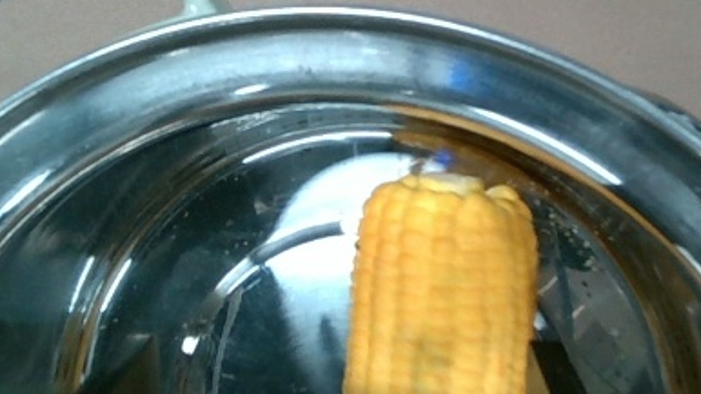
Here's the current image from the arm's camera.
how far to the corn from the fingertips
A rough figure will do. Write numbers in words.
four centimetres

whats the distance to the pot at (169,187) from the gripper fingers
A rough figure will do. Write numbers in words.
eight centimetres

